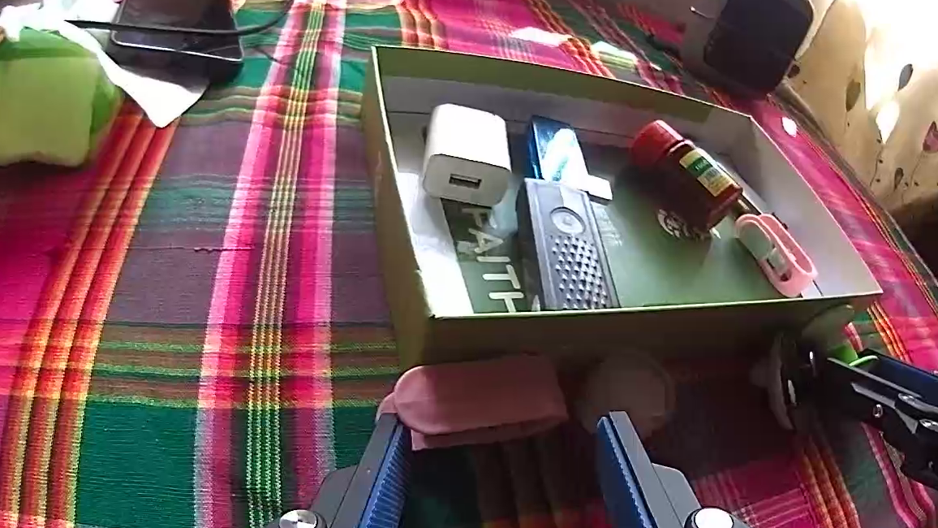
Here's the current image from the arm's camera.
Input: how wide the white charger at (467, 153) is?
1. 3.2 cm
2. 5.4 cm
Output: 1. 3.2 cm
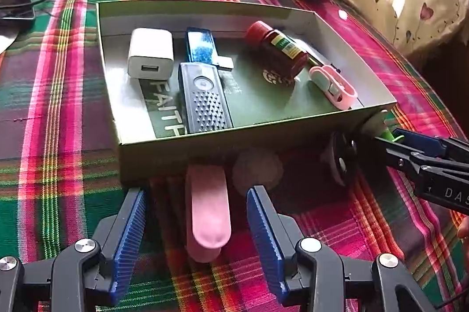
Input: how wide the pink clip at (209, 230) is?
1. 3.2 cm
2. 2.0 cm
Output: 2. 2.0 cm
